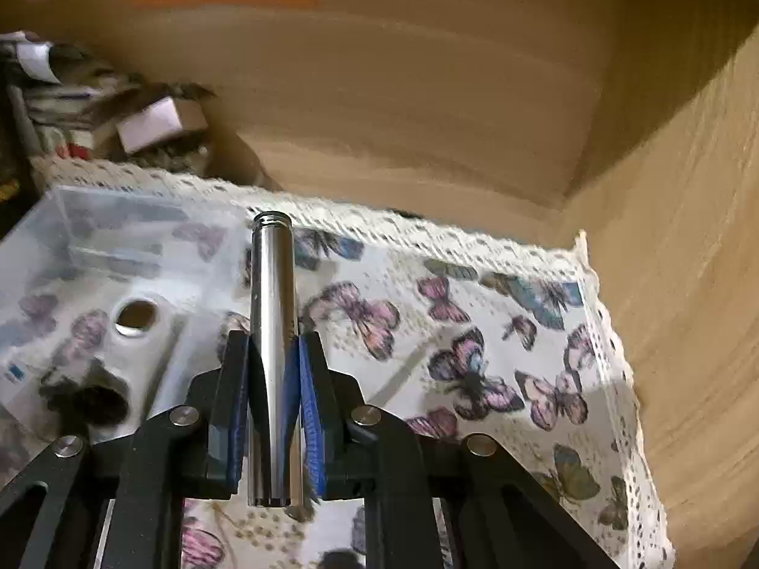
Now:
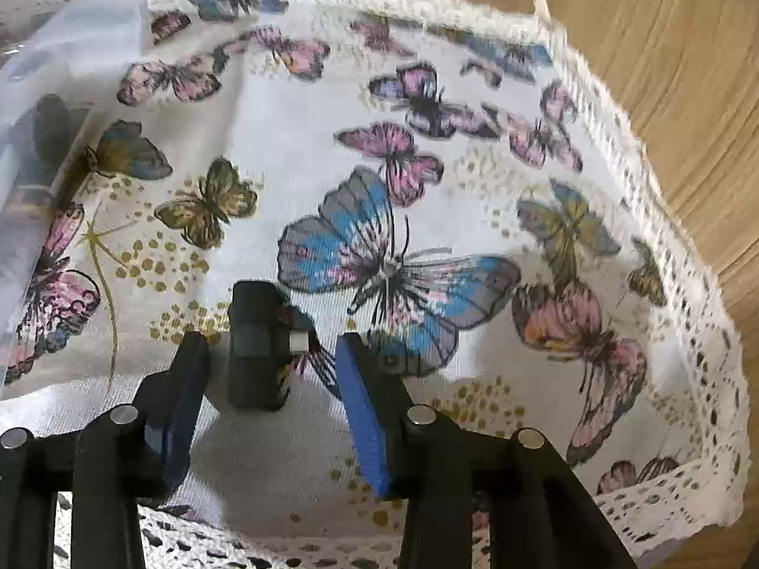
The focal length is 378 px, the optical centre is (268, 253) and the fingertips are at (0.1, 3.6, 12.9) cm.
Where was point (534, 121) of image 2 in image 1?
[555, 381]
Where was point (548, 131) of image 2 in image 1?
[565, 385]
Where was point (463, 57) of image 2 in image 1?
[507, 318]
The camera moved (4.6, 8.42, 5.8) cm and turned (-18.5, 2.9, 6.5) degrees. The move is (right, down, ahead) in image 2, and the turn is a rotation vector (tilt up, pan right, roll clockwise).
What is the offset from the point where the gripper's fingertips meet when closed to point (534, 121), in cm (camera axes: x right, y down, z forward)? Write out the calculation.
Match in image 1: (555, 381)
Lens distortion: too large to triangulate
Depth ~ 19.2 cm
Right of the camera ~ 17.5 cm
Down from the camera ~ -8.7 cm
Offset = (right, down, depth) - fingertips = (17.5, -8.7, 19.2) - (0.1, 3.6, 12.9) = (17.4, -12.3, 6.3) cm
If I closed now, would that point be between the fingertips? no
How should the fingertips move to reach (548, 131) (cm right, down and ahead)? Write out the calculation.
Match in image 1: (565, 385)
Lens distortion: too large to triangulate
Depth ~ 18.8 cm
Right of the camera ~ 18.4 cm
Down from the camera ~ -8.0 cm
Offset = (right, down, depth) - fingertips = (18.4, -8.0, 18.8) - (0.1, 3.6, 12.9) = (18.3, -11.6, 5.9) cm
If I closed now, would that point be between the fingertips? no
